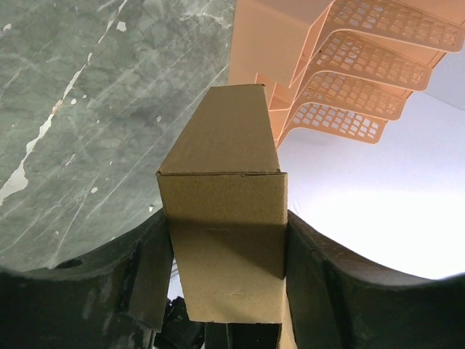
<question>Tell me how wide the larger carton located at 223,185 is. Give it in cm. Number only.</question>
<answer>5.0</answer>
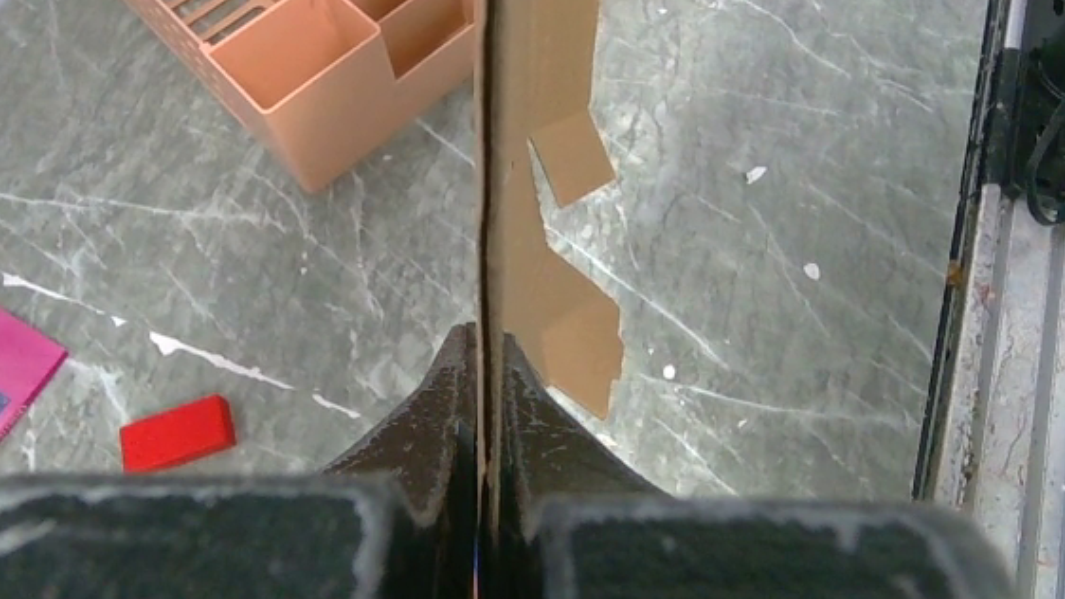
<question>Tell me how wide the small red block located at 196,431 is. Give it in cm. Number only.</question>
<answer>3.0</answer>
